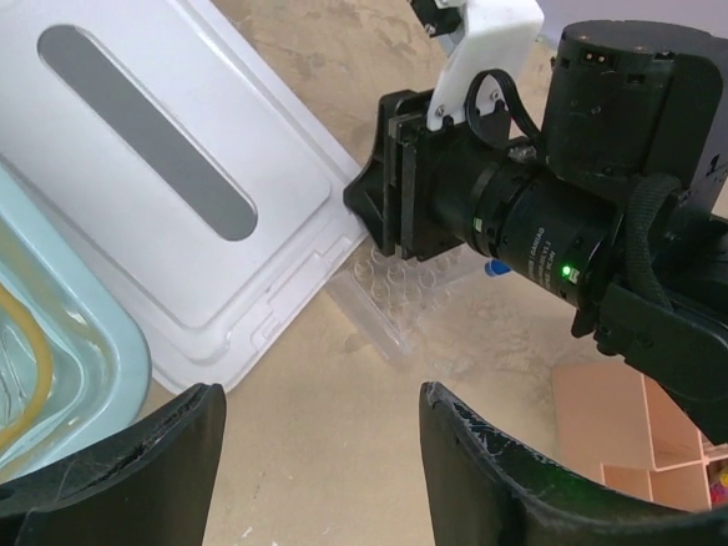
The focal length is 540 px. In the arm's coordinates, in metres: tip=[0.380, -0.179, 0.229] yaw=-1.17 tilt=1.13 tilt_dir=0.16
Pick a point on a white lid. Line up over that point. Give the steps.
White lid: at (132, 109)
Spot straight below the gripper: (178, 415)
Gap right in the picture ~ -0.047 m
Gap up in the picture ~ 0.189 m
Picture right, in the arm's axes = (cos(yaw), sin(yaw)) = (cos(-1.17), sin(-1.17)) = (0.390, -0.921)
Picture up, in the arm's axes = (-sin(yaw), cos(yaw)) = (0.921, 0.390)
Move = gap right * picture right + gap up * picture up = -0.047 * (0.390, -0.921) + 0.189 * (0.921, 0.390) = (0.156, 0.117) m
Target = tip + move = (0.380, -0.179) + (0.156, 0.117) = (0.536, -0.062) m
Distance to move = sqrt(0.156**2 + 0.117**2) = 0.195 m
Lined up before the move (within 0.02 m)? 0.195 >= 0.02, so no
